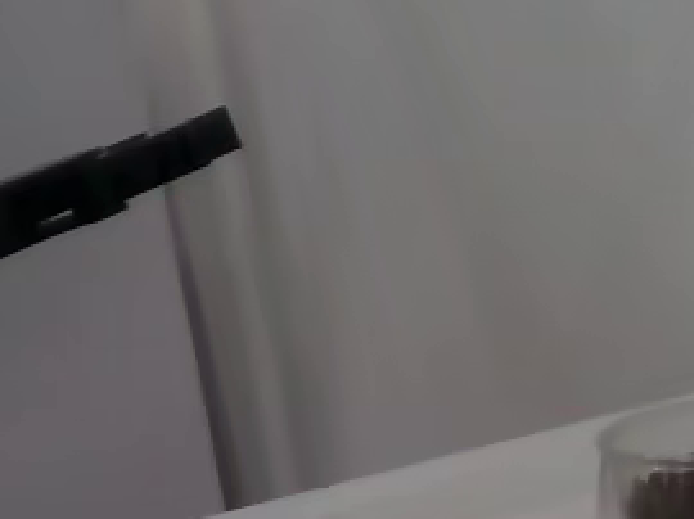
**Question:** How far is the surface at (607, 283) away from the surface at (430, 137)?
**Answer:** 23.5 centimeters

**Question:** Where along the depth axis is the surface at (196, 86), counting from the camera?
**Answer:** 156.3 centimeters

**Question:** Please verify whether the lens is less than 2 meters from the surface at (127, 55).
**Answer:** Yes

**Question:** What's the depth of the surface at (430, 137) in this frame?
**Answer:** 114.8 centimeters

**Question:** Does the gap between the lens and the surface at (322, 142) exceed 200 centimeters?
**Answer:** No

